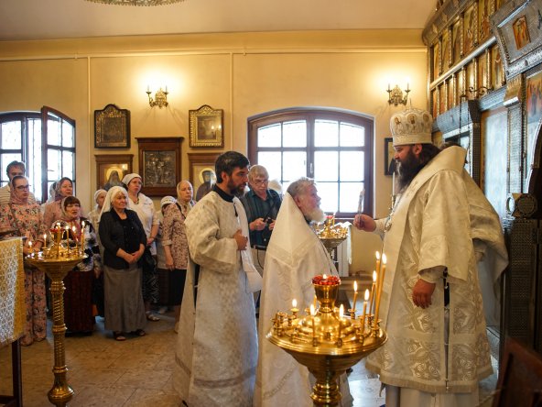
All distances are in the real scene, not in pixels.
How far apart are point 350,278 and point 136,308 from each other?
3666 millimetres

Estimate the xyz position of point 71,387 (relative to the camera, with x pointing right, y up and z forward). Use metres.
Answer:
(-1.57, -1.45, 4.21)

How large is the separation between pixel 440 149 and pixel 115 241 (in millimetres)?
3482

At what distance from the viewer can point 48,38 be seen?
8.62m

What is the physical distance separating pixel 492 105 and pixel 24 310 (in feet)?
15.2

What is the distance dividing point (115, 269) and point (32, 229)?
0.91 metres

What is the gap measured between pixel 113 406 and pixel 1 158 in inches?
263

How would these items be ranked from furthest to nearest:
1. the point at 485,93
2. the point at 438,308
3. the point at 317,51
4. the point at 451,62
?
the point at 317,51
the point at 451,62
the point at 485,93
the point at 438,308

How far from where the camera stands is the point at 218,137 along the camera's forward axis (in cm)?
833

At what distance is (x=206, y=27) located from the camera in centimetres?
826

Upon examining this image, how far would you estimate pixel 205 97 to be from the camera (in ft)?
27.6

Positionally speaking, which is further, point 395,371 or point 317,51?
point 317,51

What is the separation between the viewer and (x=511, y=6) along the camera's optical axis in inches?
169

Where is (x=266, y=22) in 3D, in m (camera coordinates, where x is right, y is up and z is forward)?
(-0.06, 2.75, 8.16)

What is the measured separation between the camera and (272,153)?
8720 millimetres

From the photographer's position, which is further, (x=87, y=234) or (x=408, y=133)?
(x=87, y=234)

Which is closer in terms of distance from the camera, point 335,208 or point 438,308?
point 438,308

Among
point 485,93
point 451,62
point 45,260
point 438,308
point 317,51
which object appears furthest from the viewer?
point 317,51

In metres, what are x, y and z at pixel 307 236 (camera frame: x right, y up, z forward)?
(0.21, -0.19, 3.08)

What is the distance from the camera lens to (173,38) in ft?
27.7

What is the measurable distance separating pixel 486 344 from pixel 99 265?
4326 mm

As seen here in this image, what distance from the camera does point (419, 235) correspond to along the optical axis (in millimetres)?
2890

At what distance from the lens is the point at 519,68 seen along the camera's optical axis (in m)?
4.61
